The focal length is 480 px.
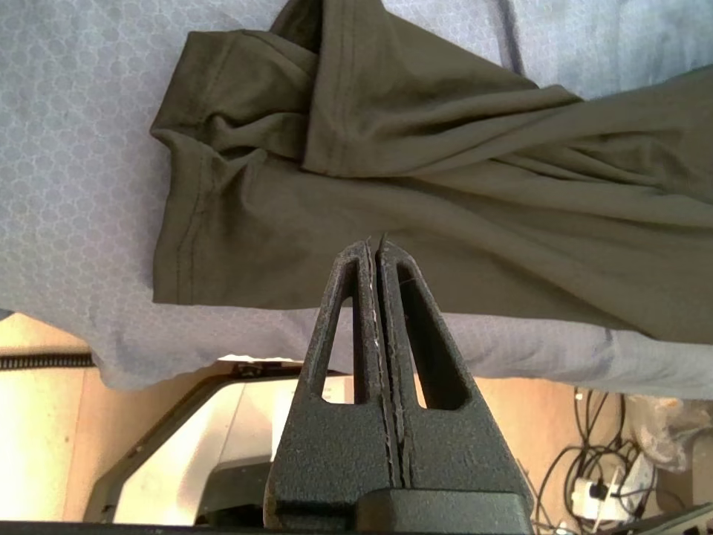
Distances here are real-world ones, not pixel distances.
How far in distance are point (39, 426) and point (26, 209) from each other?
0.58 m

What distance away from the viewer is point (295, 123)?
0.725 feet

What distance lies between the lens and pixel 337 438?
0.08 metres

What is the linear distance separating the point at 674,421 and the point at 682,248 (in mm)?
1271

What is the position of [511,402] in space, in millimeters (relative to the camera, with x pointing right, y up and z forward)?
(370, -324, 1178)

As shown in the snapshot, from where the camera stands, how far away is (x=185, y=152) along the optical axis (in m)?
0.18

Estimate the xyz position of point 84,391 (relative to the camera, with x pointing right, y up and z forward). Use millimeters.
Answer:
(-397, -180, 676)

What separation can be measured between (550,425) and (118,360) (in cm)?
120.2

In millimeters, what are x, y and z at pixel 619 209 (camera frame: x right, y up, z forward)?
(183, 41, 348)

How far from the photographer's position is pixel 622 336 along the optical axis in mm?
429

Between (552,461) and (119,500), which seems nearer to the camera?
(119,500)

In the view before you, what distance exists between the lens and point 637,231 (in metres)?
0.37

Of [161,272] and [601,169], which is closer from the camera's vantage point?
[161,272]

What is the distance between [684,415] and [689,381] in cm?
106.4

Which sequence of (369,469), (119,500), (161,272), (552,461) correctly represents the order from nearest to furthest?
(369,469)
(161,272)
(119,500)
(552,461)

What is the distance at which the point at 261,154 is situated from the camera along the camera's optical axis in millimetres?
212

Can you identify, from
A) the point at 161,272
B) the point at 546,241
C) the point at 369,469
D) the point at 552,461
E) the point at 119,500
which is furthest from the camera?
the point at 552,461

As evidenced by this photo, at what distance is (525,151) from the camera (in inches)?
12.16

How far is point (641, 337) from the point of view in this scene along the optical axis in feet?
1.45

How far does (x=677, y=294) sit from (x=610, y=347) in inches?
2.65

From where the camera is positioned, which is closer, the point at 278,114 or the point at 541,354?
the point at 278,114

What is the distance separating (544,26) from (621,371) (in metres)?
0.33

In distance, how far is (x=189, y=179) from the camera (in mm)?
185
